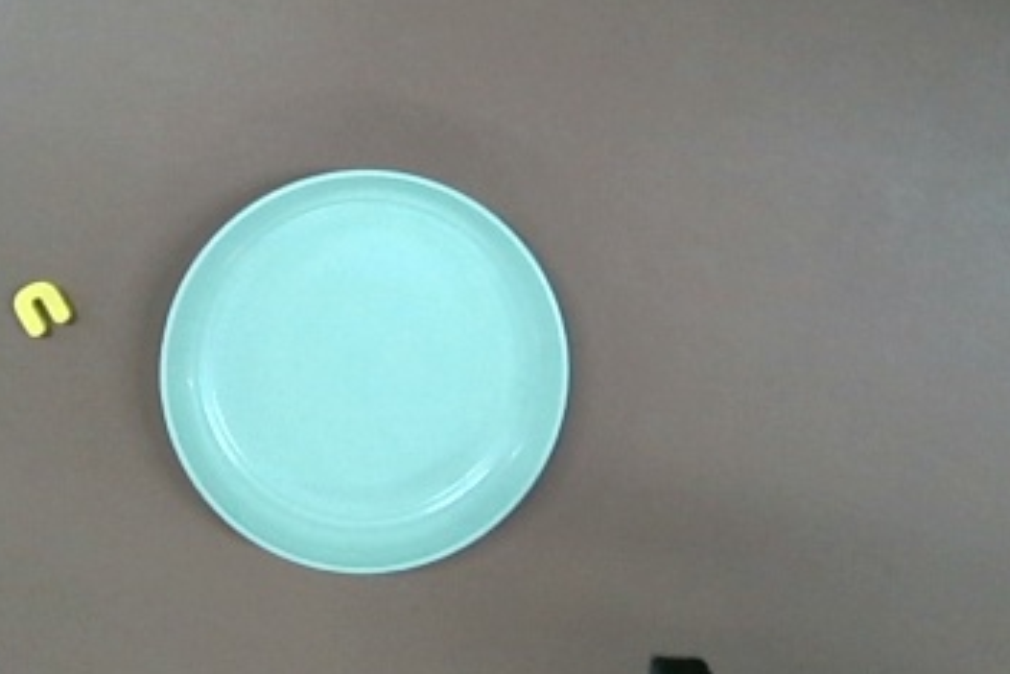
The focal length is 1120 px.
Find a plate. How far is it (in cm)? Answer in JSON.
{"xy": [361, 349], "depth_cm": 56.3}
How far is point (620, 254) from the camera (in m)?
0.569
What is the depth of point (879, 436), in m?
0.583
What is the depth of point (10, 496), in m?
0.567
